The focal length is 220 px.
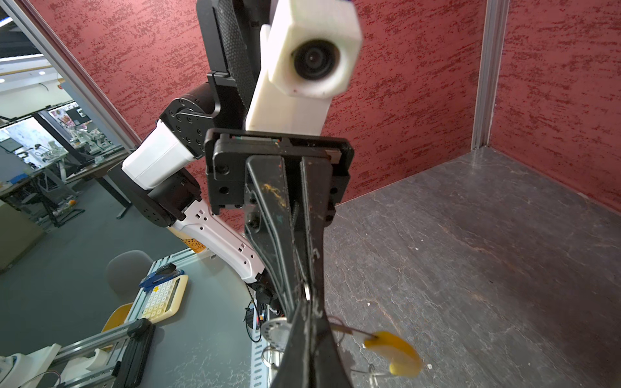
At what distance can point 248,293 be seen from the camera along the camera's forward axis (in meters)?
0.624

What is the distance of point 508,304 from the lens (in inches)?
16.25

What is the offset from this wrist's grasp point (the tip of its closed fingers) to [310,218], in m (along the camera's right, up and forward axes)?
(0.003, 0.035, 0.023)

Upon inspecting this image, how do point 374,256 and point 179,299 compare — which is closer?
point 374,256

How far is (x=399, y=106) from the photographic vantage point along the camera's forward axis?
676mm

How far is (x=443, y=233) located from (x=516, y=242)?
13.9 centimetres

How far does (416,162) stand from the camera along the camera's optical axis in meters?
0.795

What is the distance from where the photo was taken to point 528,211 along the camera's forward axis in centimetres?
52.9

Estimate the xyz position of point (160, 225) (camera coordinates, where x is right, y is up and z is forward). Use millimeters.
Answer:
(-262, -63, 392)

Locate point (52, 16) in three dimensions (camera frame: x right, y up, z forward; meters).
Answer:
(-0.537, 0.340, 0.460)

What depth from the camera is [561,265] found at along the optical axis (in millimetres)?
428

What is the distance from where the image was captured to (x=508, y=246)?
0.485 metres

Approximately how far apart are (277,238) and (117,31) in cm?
65.9

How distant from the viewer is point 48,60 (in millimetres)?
474

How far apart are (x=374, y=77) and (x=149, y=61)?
579 millimetres

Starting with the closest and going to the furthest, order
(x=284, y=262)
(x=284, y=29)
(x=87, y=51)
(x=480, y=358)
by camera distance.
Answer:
(x=284, y=29) < (x=284, y=262) < (x=480, y=358) < (x=87, y=51)

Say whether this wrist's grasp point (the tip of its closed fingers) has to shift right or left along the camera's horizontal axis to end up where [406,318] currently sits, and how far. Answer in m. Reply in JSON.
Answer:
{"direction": "right", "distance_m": 0.207}

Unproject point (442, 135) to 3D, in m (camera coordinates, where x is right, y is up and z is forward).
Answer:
(0.471, 0.172, 0.754)

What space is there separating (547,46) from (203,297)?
1081 mm

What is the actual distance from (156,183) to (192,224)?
3.85 inches

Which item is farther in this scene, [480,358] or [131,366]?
[131,366]

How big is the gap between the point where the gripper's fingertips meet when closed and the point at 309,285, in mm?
12

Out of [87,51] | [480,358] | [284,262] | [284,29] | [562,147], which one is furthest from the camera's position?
[562,147]

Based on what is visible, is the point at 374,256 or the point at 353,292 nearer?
the point at 353,292

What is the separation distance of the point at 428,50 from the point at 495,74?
226 mm

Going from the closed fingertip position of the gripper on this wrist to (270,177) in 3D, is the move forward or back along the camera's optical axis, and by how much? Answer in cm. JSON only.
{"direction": "forward", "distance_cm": 2.8}

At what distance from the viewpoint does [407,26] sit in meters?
0.565
